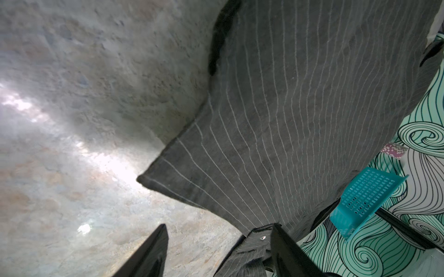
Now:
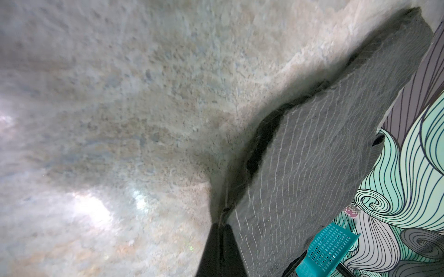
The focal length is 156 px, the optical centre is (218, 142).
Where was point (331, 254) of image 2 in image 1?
[369, 199]
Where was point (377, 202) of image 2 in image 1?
[432, 135]
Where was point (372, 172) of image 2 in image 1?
[426, 98]
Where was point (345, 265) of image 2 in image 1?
[390, 211]
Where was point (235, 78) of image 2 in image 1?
out of view
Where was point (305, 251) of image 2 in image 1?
[338, 198]
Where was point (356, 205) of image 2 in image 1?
[402, 144]
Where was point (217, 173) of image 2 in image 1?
[180, 91]
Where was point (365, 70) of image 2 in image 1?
out of view
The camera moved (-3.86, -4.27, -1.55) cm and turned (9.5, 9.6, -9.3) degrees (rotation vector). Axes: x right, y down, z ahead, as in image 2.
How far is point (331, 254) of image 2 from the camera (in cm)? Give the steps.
Match in image 1: (369, 199)
Lens distortion: small, but non-square pixels can throw off triangulation
Estimated depth ≈ 58.1 cm
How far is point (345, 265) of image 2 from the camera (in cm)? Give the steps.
Match in image 1: (390, 211)
Lens distortion: small, but non-square pixels can throw off triangulation
Estimated depth ≈ 80.1 cm
